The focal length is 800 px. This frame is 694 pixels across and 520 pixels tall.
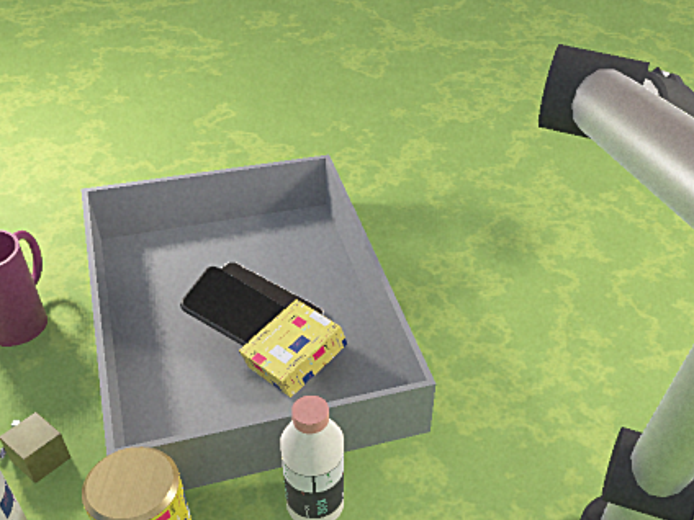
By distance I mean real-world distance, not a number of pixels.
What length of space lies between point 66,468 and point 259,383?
0.665 feet

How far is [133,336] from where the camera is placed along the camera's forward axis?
2.951ft

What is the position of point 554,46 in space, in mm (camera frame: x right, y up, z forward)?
(369, 378, 1447)

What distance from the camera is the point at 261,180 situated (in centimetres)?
103.4

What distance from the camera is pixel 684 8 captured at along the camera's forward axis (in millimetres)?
1578

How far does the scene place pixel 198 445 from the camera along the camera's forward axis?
0.713 metres

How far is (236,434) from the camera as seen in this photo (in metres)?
0.717

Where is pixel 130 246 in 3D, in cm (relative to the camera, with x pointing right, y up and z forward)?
(-26.5, 1.5, 101.7)

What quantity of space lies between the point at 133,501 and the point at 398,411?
262mm

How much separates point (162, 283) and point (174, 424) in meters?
0.214

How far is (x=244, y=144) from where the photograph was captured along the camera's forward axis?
1.197 metres

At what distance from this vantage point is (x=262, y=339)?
0.846 metres

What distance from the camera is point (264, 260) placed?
0.997m

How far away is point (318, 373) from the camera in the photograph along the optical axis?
2.809 ft

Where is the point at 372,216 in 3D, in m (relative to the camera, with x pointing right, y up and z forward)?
(0.034, 0.056, 1.070)
